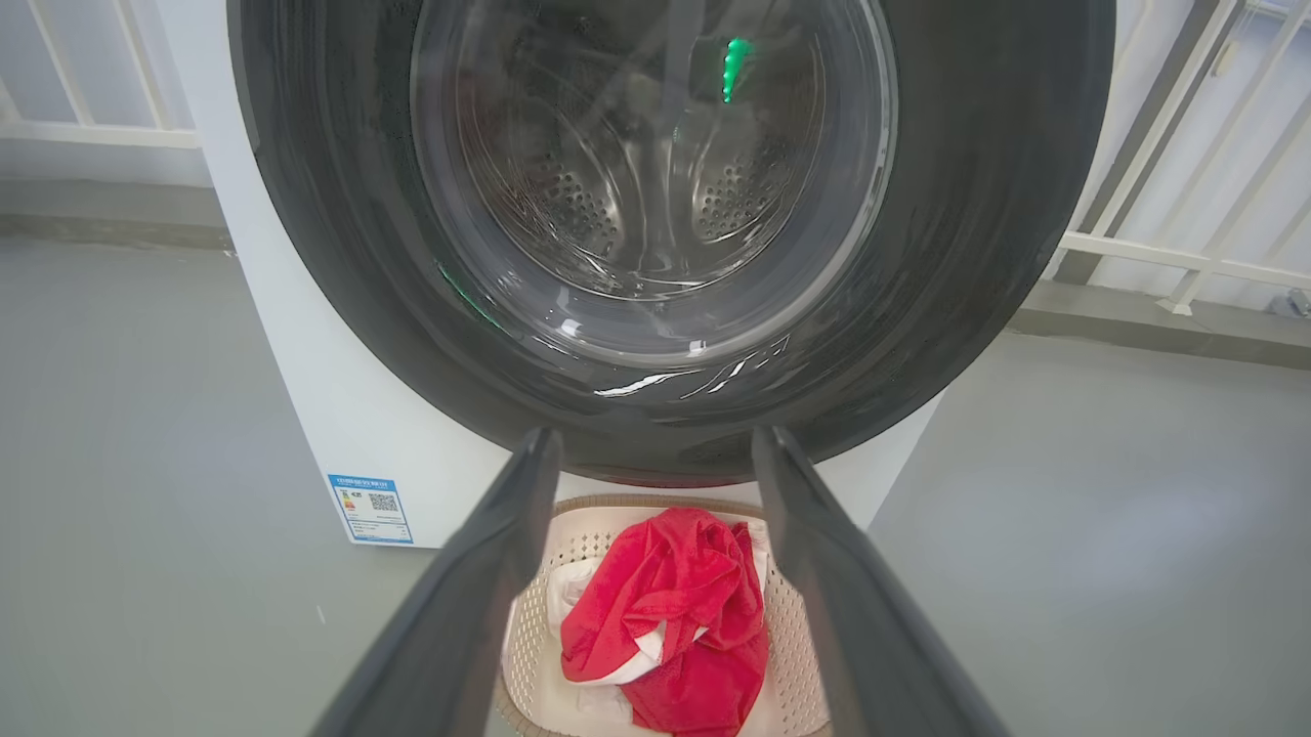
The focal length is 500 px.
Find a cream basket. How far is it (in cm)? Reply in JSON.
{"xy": [535, 672], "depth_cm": 46.7}
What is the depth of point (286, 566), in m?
0.598
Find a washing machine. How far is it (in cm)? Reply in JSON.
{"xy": [648, 226], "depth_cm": 41.6}
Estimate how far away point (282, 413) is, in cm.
79.3
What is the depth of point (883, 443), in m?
0.515
